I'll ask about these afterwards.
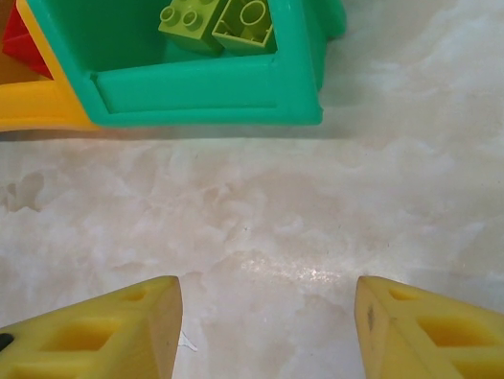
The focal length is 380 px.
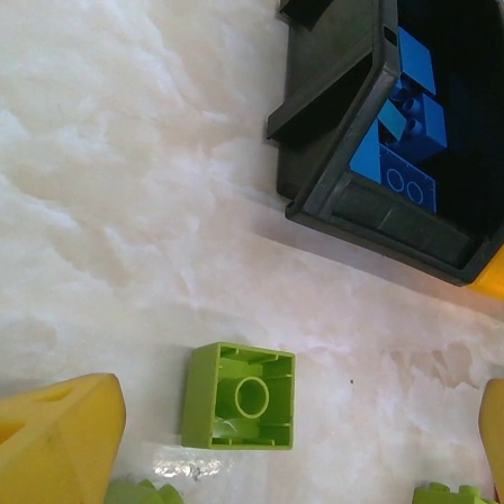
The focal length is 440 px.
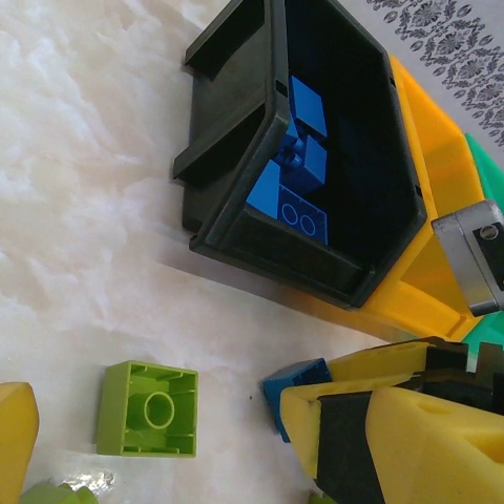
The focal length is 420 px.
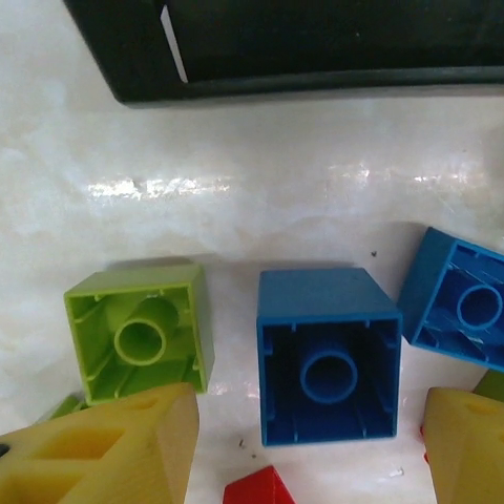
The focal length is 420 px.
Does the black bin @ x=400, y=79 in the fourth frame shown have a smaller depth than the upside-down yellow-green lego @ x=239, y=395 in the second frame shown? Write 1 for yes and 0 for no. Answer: 1
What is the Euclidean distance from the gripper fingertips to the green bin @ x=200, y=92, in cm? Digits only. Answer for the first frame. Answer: 9.3
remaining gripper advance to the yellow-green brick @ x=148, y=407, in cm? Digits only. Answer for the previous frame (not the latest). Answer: 4.7
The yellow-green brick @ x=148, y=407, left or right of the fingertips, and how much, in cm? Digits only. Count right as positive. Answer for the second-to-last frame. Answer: -2.0
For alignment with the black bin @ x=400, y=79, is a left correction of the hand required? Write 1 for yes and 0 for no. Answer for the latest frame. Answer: 0
